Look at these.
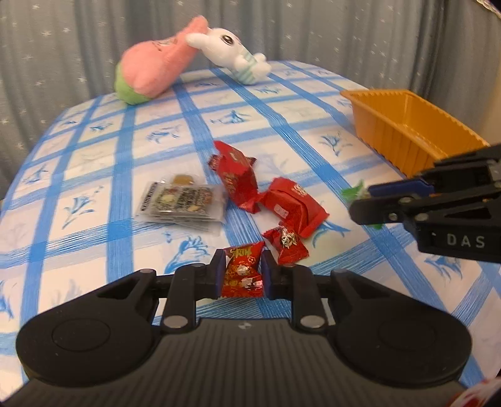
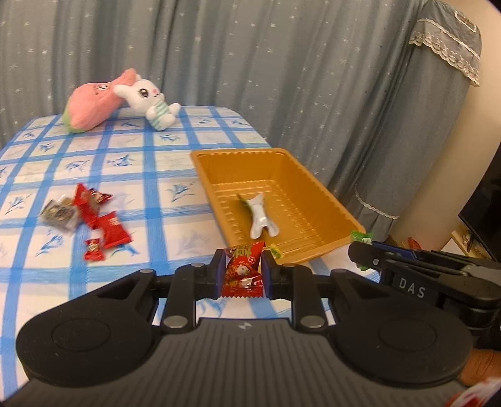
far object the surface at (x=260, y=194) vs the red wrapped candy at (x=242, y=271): The surface at (x=260, y=194)
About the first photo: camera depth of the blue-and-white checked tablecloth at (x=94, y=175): 11 inches
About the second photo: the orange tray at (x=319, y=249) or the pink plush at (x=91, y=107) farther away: The pink plush
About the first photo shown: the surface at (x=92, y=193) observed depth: 10 inches
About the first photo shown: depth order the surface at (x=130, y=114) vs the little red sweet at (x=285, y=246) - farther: The surface at (x=130, y=114)
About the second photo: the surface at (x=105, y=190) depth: 15 inches
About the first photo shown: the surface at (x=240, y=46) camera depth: 17 inches
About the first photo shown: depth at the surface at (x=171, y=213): 8 inches
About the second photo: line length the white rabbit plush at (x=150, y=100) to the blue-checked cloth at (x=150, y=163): 8 inches
